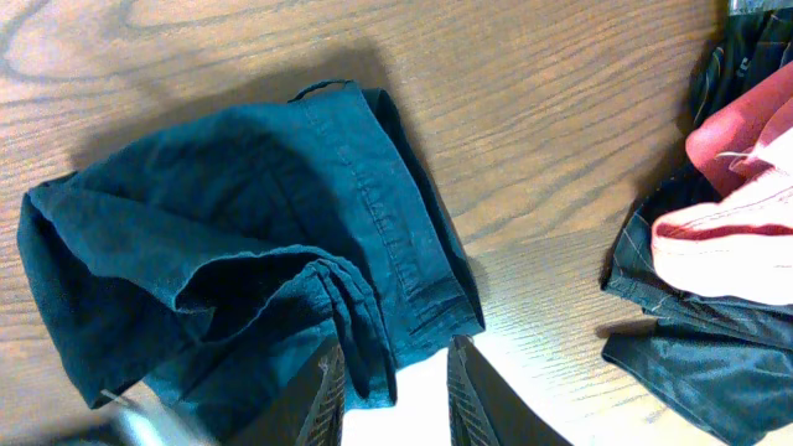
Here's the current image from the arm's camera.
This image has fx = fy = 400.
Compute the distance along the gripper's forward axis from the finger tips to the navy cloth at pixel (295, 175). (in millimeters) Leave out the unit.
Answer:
208
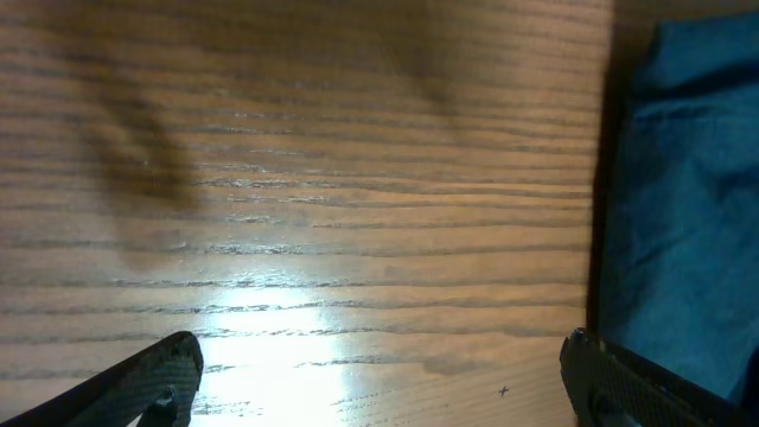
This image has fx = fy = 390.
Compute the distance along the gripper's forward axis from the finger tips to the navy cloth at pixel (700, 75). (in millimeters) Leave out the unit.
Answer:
97
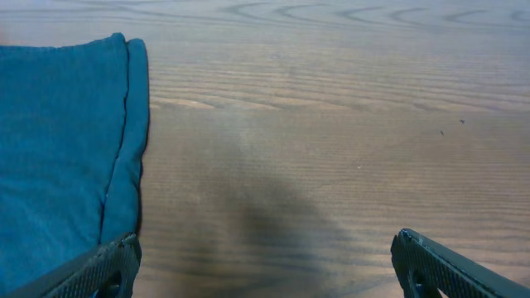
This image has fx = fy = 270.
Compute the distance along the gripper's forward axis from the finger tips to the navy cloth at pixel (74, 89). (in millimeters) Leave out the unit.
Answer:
229
